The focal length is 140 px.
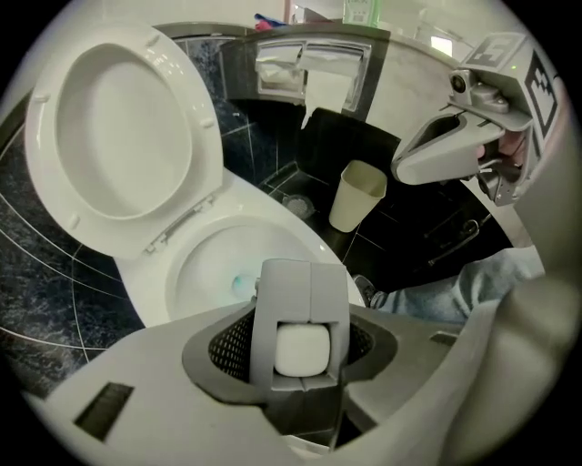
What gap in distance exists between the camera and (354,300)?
0.213 m

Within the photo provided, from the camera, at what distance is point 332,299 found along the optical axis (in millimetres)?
77

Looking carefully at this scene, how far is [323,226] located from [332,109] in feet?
1.966

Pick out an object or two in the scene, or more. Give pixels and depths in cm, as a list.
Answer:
- bowl (215, 264): 37.2 cm
- beige bin (356, 196): 51.8 cm

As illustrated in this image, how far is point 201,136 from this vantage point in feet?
0.698

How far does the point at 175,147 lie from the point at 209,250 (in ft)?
0.857

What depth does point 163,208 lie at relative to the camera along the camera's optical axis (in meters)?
0.198

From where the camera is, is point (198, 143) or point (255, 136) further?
point (255, 136)

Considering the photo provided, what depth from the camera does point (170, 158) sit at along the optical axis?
203mm

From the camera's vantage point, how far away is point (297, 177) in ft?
3.349

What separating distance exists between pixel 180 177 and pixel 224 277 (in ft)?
1.024

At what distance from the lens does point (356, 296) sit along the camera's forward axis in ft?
0.716

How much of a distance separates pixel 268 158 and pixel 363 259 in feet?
2.760

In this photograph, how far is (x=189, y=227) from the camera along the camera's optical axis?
0.930 ft

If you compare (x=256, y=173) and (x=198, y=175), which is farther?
(x=256, y=173)

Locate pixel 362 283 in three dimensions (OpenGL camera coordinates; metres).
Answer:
(0.334, -0.235, -0.552)

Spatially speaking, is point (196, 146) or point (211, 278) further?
point (211, 278)

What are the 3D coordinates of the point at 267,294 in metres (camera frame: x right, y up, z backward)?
(-0.013, -0.039, -0.081)
